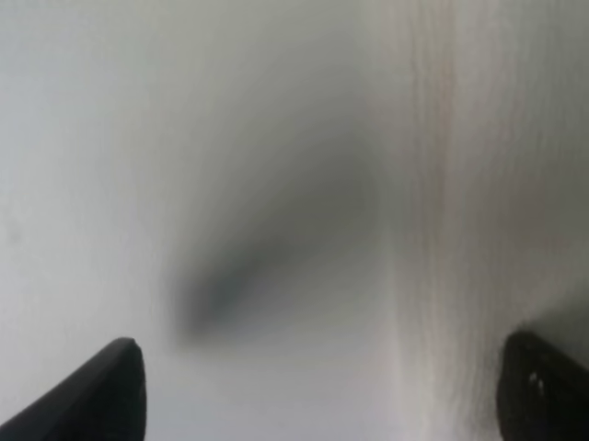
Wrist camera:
Compute the depth of the point at x=91, y=138 in camera coordinates. Use millimetres.
Answer:
It's about 114 millimetres away.
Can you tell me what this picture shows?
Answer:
It's a very blurry close-up of a pale grey surface with a soft dark shadow, a faint brownish vertical band towards the right, and gripper tips at the bottom corners.
Estimate the distance between the camera and point x=325, y=209. Use millimetres.
Answer:
Its depth is about 117 millimetres.
How long would a straight line from the point at x=91, y=138 to point x=325, y=209 be? Use millimetres.
Answer:
My estimate is 50 millimetres.
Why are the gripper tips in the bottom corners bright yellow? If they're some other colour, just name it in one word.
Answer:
Black
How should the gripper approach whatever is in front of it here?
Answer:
Move in slowly and press lightly, because the view is too blurred to judge what it is touching.
